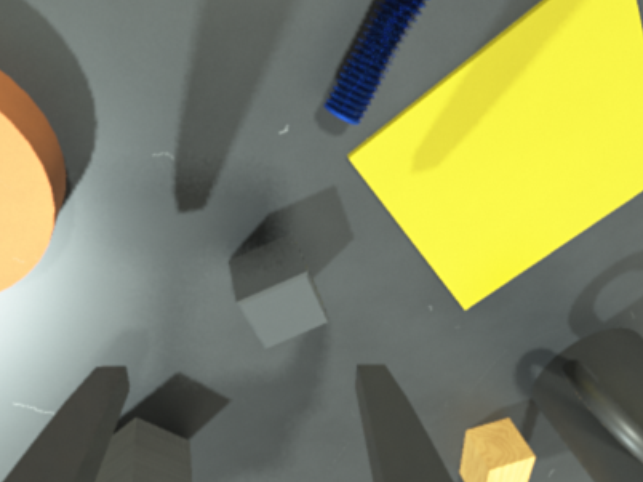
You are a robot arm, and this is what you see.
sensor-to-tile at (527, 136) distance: 17 centimetres.
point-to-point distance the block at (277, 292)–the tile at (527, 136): 10 centimetres.
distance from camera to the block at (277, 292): 15 centimetres.
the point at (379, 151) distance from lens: 16 centimetres.
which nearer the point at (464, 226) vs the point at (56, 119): The point at (56, 119).
